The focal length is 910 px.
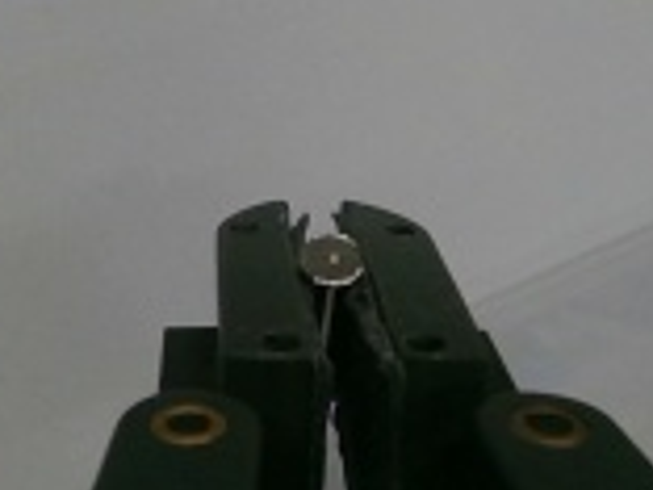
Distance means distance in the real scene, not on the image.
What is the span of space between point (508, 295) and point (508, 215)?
17mm

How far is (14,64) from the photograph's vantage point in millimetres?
174

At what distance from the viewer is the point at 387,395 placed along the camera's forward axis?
8.1 centimetres

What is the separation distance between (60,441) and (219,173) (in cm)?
5.7

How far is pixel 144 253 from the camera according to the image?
159 millimetres

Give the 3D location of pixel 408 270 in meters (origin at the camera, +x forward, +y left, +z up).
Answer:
(0.096, -0.008, -0.003)

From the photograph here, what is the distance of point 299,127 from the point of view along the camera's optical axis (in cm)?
17.7

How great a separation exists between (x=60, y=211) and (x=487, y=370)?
0.335 ft

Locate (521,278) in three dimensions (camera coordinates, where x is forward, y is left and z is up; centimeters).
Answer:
(16.9, -3.4, -0.6)

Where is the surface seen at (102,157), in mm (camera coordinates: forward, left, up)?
(168, 42, 17)

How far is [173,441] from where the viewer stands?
71 millimetres

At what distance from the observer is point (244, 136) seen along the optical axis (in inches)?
6.87

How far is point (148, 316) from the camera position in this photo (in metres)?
0.154

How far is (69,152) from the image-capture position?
0.547ft

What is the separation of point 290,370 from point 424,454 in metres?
0.014

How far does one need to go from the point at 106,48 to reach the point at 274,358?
0.118 meters

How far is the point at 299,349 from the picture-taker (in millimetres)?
82
